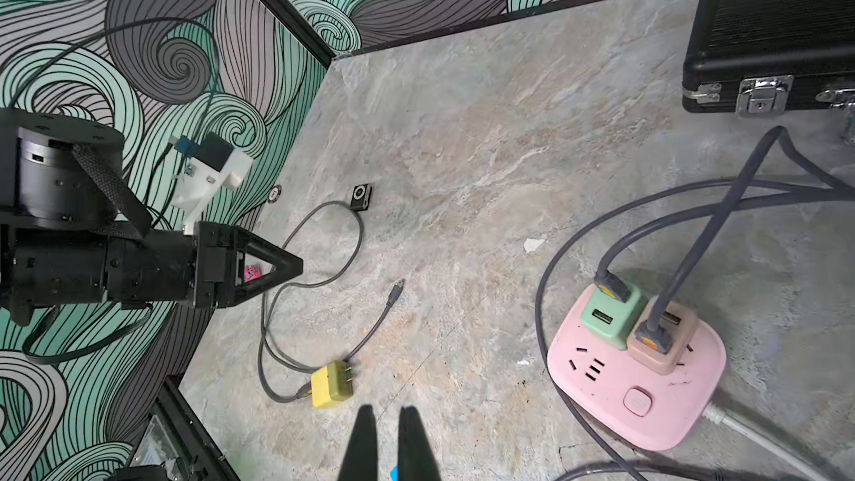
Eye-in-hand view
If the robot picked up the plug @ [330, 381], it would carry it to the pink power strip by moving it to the right in the frame.
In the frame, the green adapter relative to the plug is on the right.
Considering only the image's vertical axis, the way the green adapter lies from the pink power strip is up.
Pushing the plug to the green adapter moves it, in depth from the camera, closer
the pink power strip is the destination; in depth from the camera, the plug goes closer
